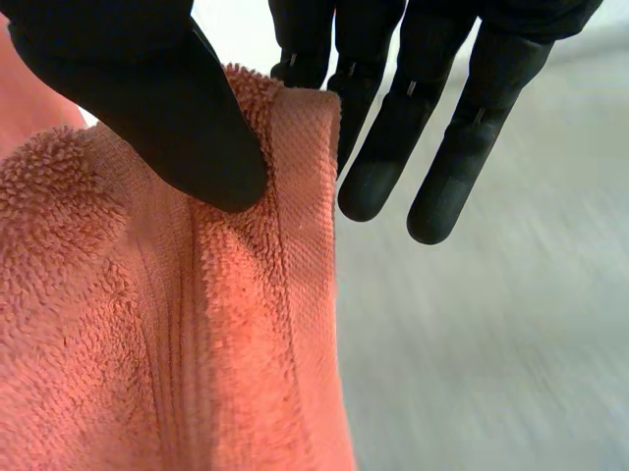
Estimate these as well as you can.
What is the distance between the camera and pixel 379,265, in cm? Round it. 63
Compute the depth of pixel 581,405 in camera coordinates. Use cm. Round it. 48
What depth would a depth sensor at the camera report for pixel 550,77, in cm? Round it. 76
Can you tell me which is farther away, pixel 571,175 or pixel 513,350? pixel 571,175
